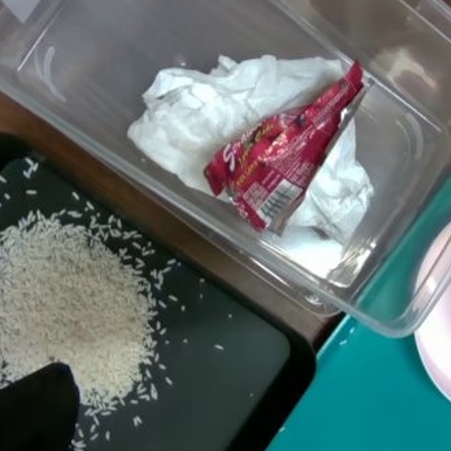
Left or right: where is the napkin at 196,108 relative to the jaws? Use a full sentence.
To line up with the napkin at 196,108, the gripper must shift left.
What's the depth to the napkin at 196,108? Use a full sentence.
The distance from the camera to the napkin at 196,108 is 29.9 cm.
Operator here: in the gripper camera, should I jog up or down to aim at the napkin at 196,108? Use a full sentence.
In this camera frame, the fingers aim at the napkin at 196,108 once they move up.
